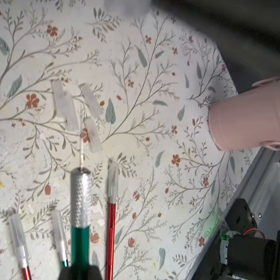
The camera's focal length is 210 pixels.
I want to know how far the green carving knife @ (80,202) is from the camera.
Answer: 74mm.
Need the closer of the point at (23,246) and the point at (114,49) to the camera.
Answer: The point at (23,246).
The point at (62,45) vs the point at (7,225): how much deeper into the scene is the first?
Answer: 78mm.
